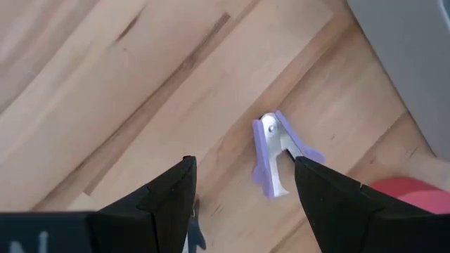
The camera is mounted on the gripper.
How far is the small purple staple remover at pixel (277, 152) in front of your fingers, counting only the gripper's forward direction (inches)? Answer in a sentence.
Projected onto the approach axis, the distance from the fingertips to the small purple staple remover at pixel (277, 152) comes to 1.3 in.
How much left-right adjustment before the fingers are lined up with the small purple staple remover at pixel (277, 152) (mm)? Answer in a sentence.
In the left-right direction, the small purple staple remover at pixel (277, 152) is displaced from the claw by 21 mm right.
